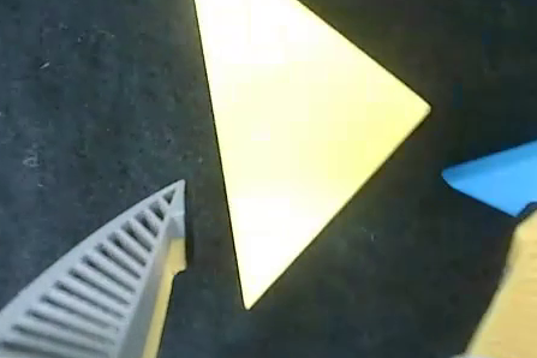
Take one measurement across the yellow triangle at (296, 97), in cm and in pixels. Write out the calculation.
Actual span ≈ 4.3 cm
Edge pixels: (213, 111), (399, 81)
Span in the image = √((399 - 213)² + (111 - 81)²) = 188 px
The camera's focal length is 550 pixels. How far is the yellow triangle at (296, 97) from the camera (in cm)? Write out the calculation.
Depth = focal length · actual span / span in the image = 550 · 4.3 / 188 = 12.6 cm
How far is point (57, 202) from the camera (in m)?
0.139
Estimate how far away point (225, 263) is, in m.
0.144
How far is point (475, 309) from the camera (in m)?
0.148
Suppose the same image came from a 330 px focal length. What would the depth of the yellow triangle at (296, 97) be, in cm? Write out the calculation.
Depth = focal length · actual span / span in the image = 330 · 4.3 / 188 = 7.5 cm
